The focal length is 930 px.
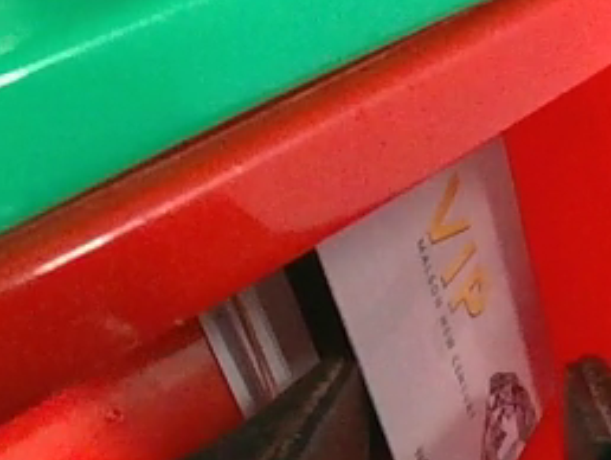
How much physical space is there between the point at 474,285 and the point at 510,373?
0.02m

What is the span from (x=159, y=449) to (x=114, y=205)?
0.335 ft

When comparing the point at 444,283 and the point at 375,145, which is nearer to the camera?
the point at 375,145

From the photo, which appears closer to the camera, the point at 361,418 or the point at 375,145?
the point at 375,145

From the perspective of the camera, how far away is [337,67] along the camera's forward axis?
7.6 centimetres

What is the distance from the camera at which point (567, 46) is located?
3.33 inches

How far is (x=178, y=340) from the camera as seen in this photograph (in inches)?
6.23

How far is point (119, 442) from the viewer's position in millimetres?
159

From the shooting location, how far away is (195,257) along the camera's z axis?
0.236ft

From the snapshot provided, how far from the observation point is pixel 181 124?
7.0 cm

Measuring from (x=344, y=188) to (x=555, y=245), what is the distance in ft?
0.34

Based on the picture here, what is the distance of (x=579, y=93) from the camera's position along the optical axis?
14.4 centimetres

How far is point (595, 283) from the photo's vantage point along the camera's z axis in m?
0.16

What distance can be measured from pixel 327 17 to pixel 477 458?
123mm

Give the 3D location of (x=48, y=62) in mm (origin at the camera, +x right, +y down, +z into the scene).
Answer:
(-16, -11, 65)

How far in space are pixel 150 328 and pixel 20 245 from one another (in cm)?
1.1

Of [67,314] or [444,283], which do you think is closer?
[67,314]

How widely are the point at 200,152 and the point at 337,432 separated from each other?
0.06 meters

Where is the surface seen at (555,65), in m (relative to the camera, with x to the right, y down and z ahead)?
(0.023, -0.015, 0.084)

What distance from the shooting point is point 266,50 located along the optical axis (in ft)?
0.23

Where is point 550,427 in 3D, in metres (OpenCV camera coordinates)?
(0.051, 0.042, 0.190)
